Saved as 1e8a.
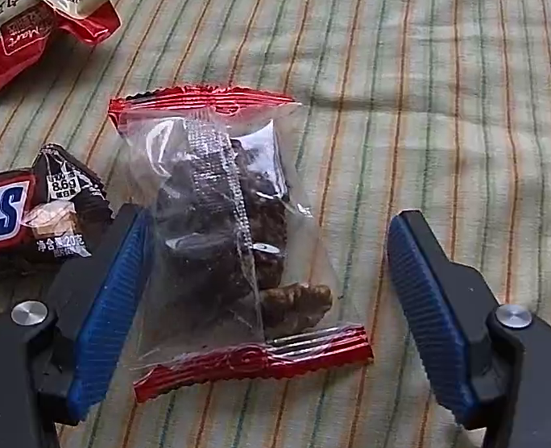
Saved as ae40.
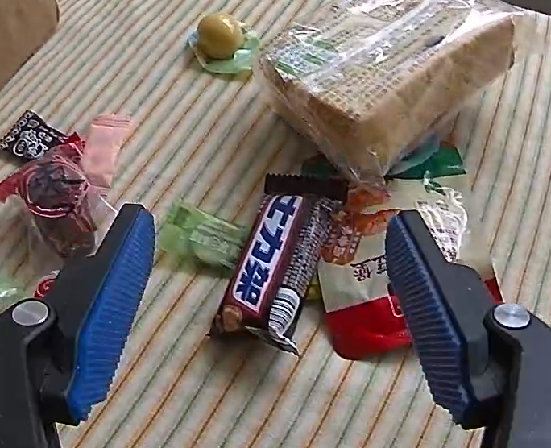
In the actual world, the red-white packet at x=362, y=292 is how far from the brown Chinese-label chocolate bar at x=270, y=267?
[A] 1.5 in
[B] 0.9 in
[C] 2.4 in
[A]
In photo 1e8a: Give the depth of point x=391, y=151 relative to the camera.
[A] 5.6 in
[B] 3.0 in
[A]
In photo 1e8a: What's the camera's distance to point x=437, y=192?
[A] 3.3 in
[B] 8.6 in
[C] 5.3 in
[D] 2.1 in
[C]
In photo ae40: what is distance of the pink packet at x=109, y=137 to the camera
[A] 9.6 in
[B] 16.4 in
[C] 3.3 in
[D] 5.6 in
[A]
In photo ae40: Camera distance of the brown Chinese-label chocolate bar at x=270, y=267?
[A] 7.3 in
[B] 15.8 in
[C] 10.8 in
[A]
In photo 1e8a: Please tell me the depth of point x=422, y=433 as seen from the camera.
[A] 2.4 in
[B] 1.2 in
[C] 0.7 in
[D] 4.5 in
[D]
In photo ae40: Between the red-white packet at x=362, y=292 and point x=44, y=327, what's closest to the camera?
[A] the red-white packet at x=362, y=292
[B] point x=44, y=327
[B]
